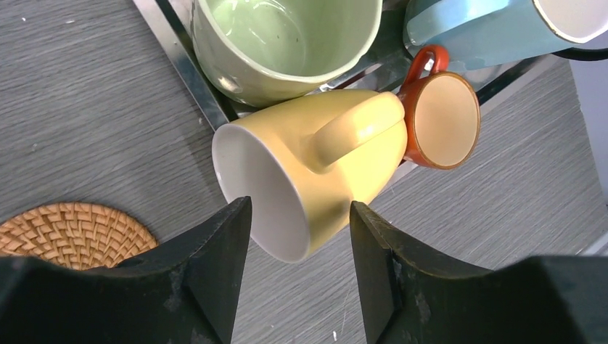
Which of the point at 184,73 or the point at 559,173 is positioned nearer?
the point at 184,73

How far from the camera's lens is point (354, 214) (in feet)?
0.44

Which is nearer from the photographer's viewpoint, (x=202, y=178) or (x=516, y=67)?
(x=202, y=178)

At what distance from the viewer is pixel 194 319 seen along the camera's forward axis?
7.5cm

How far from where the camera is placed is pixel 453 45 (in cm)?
20.6

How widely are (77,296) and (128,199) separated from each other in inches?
6.94

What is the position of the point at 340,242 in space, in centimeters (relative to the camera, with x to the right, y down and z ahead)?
(2.9, 5.6, 24.9)

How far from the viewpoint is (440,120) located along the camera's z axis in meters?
0.21

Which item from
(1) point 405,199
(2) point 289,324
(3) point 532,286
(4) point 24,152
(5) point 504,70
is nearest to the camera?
(3) point 532,286

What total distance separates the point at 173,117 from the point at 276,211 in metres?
0.10

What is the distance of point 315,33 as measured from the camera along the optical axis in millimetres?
211

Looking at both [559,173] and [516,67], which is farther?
[559,173]

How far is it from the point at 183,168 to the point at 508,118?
11.91 inches

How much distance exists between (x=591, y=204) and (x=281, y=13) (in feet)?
1.31

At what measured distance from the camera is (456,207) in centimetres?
28.8

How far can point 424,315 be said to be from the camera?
0.06m

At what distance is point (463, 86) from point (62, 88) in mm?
253

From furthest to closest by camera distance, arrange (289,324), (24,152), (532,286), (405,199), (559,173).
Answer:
(559,173)
(405,199)
(289,324)
(24,152)
(532,286)

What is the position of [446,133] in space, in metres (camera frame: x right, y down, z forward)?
(0.096, -0.026, 0.211)

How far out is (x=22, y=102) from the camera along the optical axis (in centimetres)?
17.8

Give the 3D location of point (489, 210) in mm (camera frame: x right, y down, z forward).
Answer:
(180, 37, 302)

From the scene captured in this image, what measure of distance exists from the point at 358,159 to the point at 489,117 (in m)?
0.21

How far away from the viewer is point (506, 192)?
30.9 centimetres
